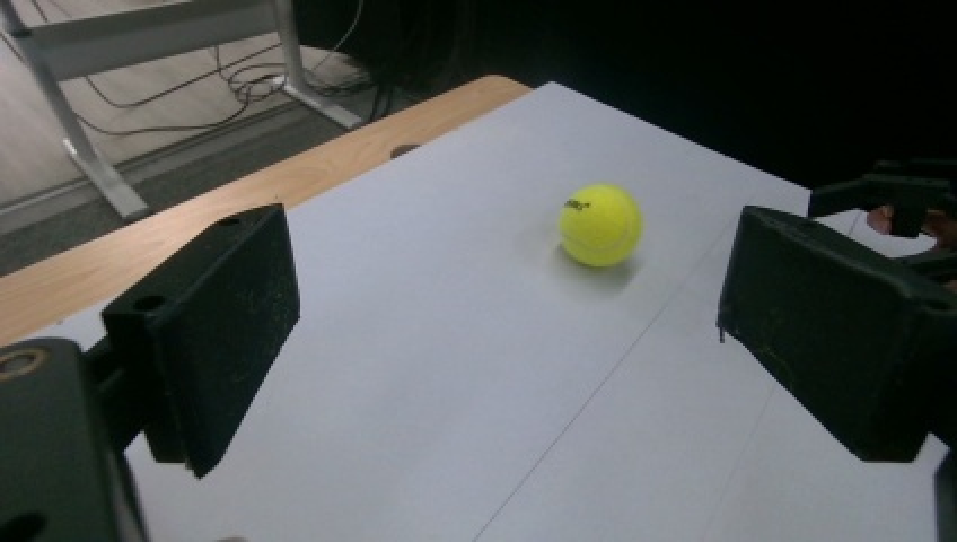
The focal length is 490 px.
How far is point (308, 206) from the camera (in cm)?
43.7
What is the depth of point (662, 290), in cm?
40.3
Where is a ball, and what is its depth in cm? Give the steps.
Position in the image: (601, 226)
Opposite edges: (558, 225), (642, 225)
Apparent size = 642 - 558 = 84 px
Real size ≈ 6.5 cm
Depth = focal length * real size / apparent size = 490 * 6.5 / 84 = 37.9 cm
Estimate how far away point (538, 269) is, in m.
0.406
